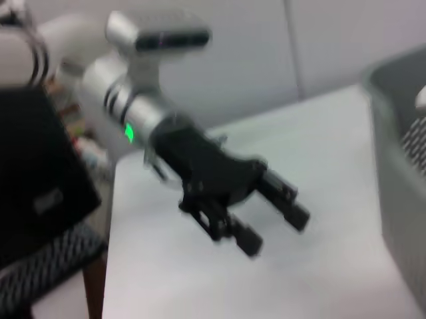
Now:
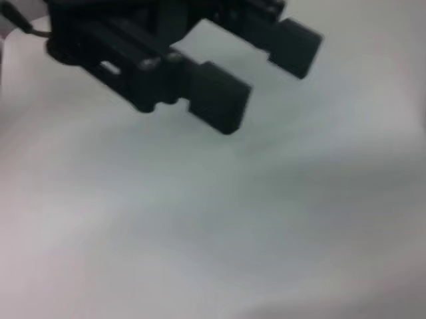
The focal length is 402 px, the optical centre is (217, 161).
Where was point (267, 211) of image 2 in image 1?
[283, 292]
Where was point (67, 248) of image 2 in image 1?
[158, 309]
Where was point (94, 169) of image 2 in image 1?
[175, 259]
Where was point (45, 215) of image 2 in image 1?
[144, 287]
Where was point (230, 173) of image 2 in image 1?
[262, 267]
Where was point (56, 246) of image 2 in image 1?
[151, 307]
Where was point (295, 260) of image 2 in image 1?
out of view
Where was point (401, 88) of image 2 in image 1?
[373, 221]
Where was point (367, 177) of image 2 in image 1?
[346, 275]
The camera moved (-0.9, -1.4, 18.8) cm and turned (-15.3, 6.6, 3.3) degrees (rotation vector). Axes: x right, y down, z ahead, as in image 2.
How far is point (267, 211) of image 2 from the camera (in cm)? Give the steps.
Match in image 1: (283, 292)
Lens distortion: small
Corrected for the turn = (283, 292) rotated by (15.3, -6.6, -3.3) degrees = (238, 177)
Shift in y = 177 - 211 = -34 px
Pixels from centre = 177 - 161 = 16 px
Depth = (focal length · move down - pixels from centre · move ahead) / shift = (402 · (-1.4) - 16 · 18.8) / (-34) = (-562.8 - 300.8) / (-34) = -863.6 / (-34) = 25.4 cm
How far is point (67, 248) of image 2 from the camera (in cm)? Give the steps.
Match in image 1: (158, 309)
Lens distortion: small
Corrected for the turn = (158, 309) rotated by (15.3, -6.6, -3.3) degrees = (120, 202)
Shift in x = 120 - 67 = 53 px
Pixels from centre = 120 - 217 = -97 px
Depth = (focal length · move right - pixels from centre · move ahead) / shift = (402 · (-0.9) - (-97) · 18.8) / 53 = (-361.8 - (-1823.6)) / 53 = 1461.8 / 53 = 27.6 cm
